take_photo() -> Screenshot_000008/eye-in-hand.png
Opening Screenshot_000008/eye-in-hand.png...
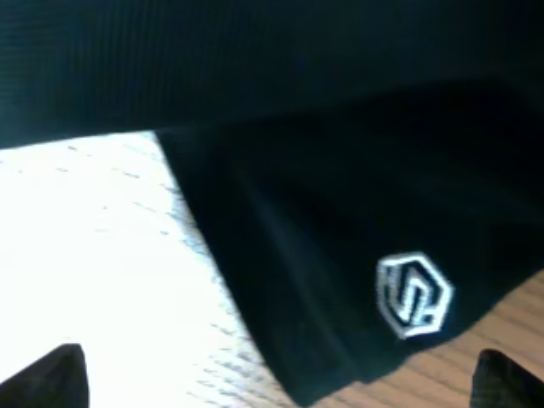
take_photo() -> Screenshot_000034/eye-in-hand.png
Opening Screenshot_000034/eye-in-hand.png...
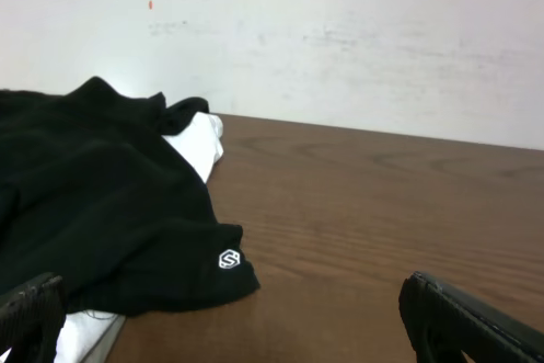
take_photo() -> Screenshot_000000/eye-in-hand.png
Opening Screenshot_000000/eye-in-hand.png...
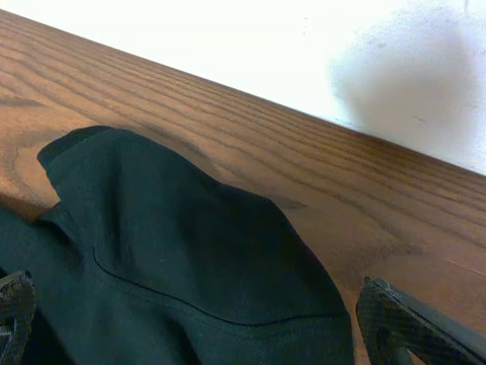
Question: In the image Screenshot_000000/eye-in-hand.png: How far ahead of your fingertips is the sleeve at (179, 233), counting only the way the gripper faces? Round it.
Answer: roughly 0.10 metres

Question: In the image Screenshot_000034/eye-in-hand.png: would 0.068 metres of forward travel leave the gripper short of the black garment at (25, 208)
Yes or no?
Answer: yes

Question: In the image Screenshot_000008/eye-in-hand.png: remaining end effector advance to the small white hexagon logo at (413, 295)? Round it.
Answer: roughly 0.02 metres

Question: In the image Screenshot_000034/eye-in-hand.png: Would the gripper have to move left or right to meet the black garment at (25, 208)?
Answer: left

